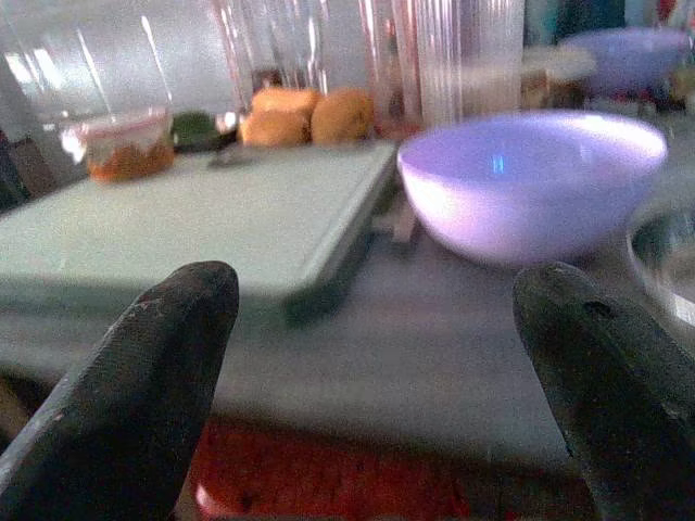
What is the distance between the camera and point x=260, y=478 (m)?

Its depth is about 0.440 meters.

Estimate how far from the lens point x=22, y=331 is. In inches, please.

Depth: 11.1 inches.

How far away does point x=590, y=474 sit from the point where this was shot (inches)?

It's 2.9 inches away.

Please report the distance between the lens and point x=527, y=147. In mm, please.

Roughly 297 millimeters from the viewpoint.

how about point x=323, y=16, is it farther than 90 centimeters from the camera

no

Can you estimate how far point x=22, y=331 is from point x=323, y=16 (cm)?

Around 53.6 centimeters.

